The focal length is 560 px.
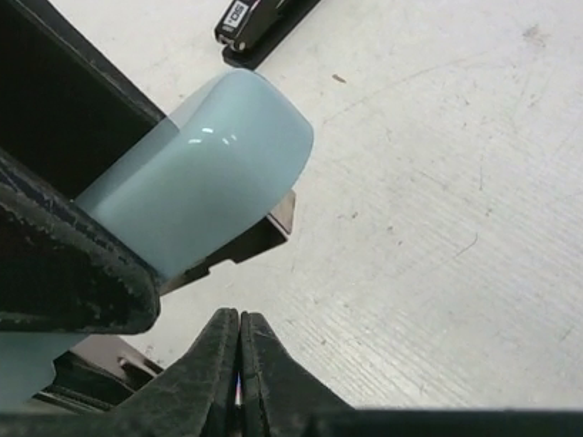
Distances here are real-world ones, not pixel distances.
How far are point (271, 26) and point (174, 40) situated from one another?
0.090 m

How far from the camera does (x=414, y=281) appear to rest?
0.323 m

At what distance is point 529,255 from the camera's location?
31.5 centimetres

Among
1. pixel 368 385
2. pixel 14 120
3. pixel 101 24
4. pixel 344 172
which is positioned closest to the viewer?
pixel 14 120

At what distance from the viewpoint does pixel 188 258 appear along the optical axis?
87mm

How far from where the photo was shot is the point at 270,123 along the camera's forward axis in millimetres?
84

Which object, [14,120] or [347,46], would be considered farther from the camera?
[347,46]

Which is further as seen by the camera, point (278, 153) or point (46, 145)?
point (46, 145)

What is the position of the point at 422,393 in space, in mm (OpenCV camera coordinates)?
(68, 91, 292)

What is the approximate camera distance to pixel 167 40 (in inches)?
18.72

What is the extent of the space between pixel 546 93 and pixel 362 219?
13.9 cm

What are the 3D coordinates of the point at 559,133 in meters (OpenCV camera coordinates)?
(0.158, -0.050, 0.347)

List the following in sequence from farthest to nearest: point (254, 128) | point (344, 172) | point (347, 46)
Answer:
point (347, 46)
point (344, 172)
point (254, 128)

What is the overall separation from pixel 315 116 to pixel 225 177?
1.069 feet

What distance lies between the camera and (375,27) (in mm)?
424

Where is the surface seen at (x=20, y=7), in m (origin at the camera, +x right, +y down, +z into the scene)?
(-0.047, -0.037, 0.096)

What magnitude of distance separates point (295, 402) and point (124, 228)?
3.7 centimetres

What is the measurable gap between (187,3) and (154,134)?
1.422 ft

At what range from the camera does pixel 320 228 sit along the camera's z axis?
35.4 centimetres

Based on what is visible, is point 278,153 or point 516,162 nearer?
point 278,153

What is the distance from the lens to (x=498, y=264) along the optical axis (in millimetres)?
317

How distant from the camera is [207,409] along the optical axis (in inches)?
3.18

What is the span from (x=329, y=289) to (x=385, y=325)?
0.127 ft
